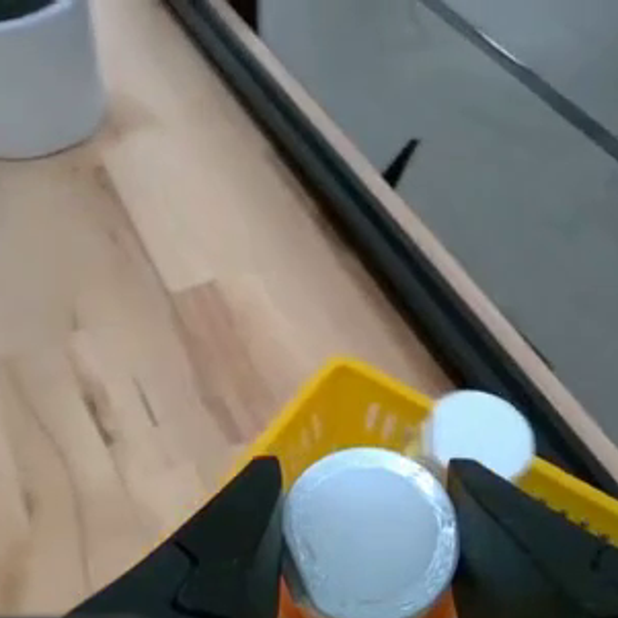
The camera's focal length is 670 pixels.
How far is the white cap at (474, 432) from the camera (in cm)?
15.7
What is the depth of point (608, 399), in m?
1.338
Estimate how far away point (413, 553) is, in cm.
9.3
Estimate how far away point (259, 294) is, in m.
0.328
